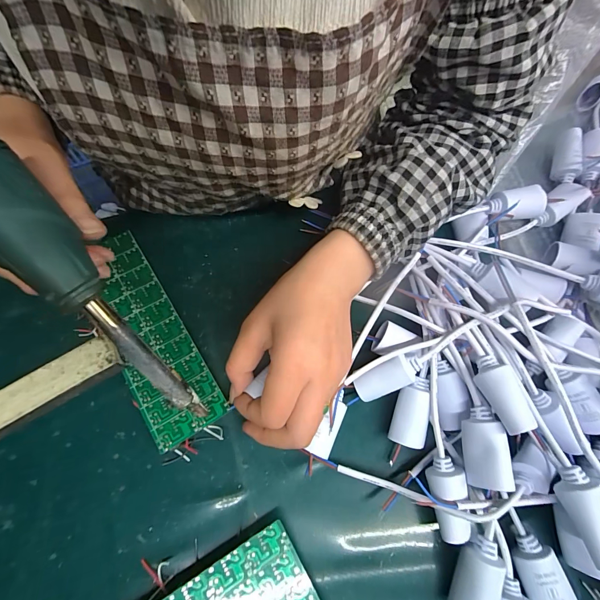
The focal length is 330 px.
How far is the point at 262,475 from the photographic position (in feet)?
0.790

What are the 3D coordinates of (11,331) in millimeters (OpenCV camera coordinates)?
(-247, 28, 278)

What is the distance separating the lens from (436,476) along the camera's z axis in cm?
22.0

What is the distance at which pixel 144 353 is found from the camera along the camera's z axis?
196mm

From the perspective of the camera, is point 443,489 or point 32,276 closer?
point 32,276

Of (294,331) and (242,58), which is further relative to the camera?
(294,331)

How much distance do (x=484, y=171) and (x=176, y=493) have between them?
0.351 meters

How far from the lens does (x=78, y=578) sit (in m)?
0.212

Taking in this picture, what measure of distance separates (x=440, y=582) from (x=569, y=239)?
31.5cm

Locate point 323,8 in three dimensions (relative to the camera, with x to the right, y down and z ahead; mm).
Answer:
(11, -132, 158)

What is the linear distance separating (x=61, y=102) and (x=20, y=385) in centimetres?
19.2

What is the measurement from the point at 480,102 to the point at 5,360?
0.422 meters

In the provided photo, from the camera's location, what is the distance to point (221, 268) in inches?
12.26

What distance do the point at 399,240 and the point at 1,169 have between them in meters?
0.240

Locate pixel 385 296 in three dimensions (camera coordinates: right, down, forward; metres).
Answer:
(0.070, -0.002, 0.269)

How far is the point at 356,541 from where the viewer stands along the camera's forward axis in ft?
0.742

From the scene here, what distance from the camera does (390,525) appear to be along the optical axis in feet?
0.755

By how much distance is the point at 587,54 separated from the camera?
31.3 cm

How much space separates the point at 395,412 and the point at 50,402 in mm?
258

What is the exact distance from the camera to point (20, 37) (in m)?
0.163
